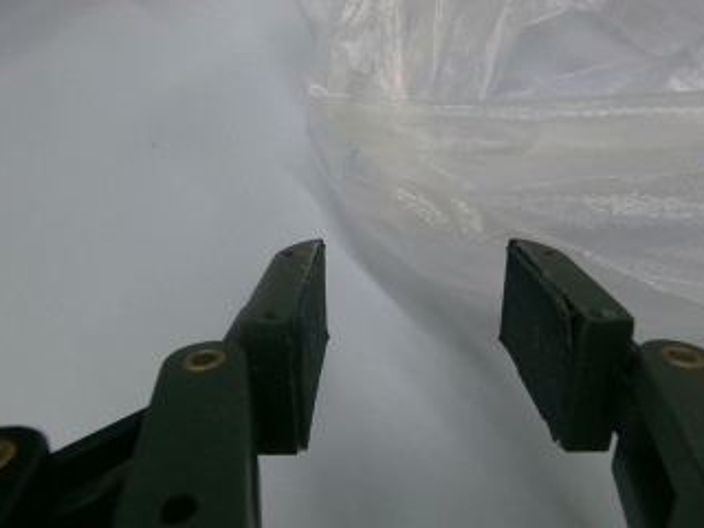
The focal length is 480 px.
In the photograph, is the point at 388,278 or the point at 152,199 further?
the point at 152,199

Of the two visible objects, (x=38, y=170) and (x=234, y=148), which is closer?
(x=234, y=148)

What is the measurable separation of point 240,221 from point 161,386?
12.1 centimetres

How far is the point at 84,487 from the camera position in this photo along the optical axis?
6.3cm

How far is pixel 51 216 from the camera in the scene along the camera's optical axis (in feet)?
0.695

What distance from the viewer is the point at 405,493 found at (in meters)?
0.122

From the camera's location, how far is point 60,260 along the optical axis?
0.197 metres

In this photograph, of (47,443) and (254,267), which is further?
(254,267)

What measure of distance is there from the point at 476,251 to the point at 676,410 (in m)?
0.092

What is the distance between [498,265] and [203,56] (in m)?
0.180

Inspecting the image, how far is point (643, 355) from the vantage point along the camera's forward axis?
0.068 metres

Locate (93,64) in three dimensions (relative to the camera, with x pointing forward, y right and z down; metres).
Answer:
(0.260, -0.135, -0.104)

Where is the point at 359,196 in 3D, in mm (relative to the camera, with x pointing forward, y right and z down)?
(169, 3, -24)

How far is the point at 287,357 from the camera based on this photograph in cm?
7.2

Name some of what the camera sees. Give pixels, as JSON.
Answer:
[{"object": "crumpled clear plastic bag", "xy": [603, 166]}]

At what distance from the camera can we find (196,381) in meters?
0.066

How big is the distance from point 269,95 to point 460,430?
158 mm

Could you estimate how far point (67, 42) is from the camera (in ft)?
0.914
